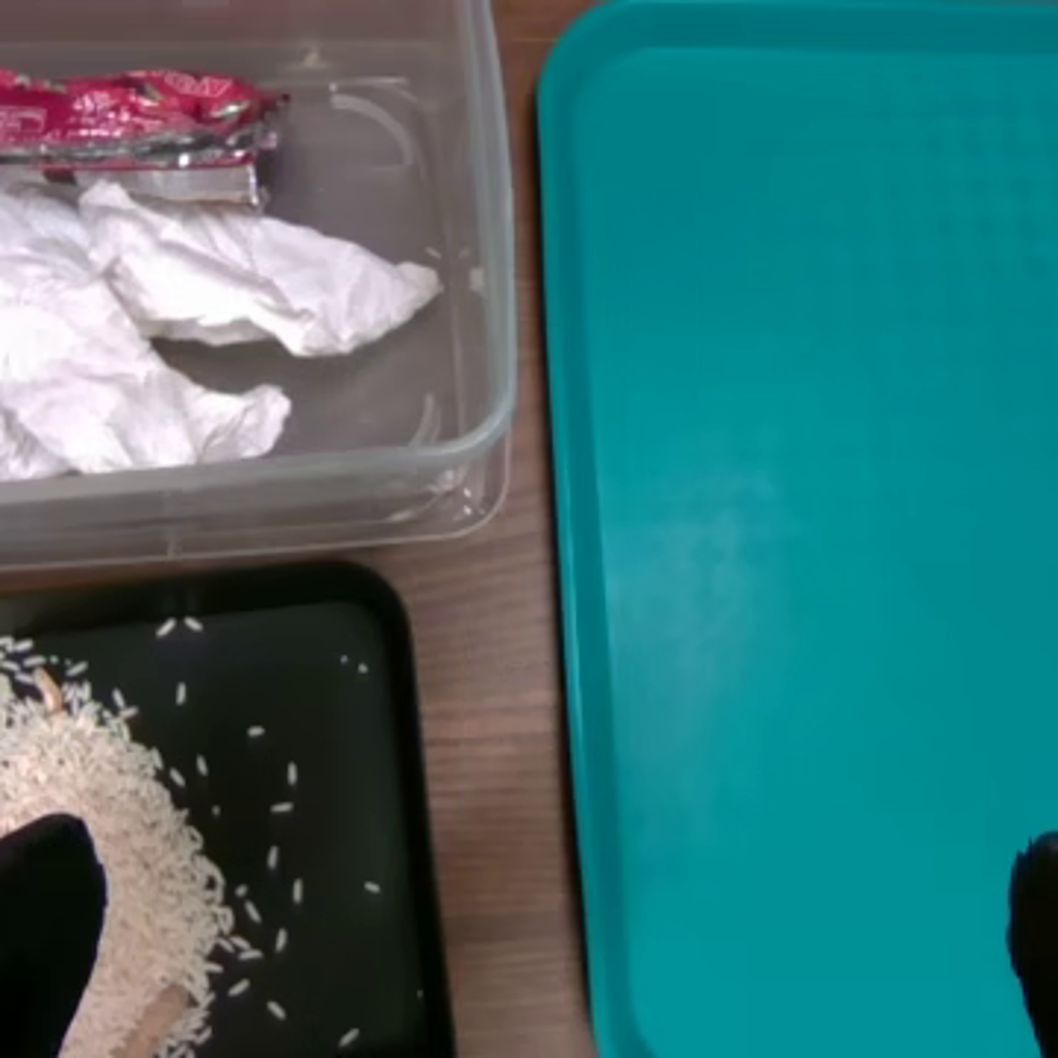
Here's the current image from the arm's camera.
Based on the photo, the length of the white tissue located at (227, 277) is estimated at ten centimetres.
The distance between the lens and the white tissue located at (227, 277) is thirty centimetres.
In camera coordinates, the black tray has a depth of thirty-two centimetres.
